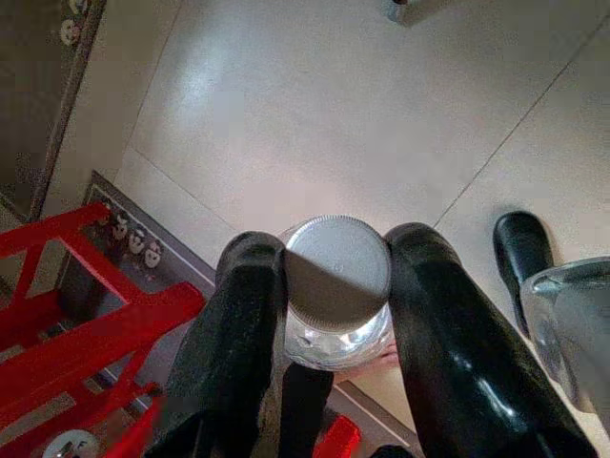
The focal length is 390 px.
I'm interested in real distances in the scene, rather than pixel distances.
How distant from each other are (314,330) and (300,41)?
65.9 centimetres

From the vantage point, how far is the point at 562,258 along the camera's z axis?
571 millimetres

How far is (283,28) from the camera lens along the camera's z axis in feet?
2.185

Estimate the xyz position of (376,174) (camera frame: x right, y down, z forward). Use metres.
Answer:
(0.120, -0.088, 0.655)

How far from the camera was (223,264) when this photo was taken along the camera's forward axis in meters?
0.086

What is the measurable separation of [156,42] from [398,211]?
58.4 centimetres

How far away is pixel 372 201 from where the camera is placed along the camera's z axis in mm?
668

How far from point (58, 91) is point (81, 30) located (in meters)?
0.157

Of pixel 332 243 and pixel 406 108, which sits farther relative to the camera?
pixel 406 108

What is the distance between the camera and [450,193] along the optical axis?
61.6 cm

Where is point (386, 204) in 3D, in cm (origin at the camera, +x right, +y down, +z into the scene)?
(13.7, -3.7, 65.9)

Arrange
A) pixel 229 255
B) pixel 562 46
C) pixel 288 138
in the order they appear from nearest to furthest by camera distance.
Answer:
1. pixel 229 255
2. pixel 562 46
3. pixel 288 138

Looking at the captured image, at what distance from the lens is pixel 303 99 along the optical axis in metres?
0.679

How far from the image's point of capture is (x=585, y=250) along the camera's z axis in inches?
22.00

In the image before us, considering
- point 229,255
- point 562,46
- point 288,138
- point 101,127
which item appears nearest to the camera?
point 229,255

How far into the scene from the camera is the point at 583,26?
0.513m

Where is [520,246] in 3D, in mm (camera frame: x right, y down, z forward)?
(312, 29, 558)

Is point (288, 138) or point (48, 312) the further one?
point (48, 312)

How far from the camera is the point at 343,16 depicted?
622 millimetres

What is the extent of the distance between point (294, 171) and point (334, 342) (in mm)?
631

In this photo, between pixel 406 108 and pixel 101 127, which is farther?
pixel 101 127

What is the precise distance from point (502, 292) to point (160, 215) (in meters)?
0.702

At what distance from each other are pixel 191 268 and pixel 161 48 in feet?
1.492
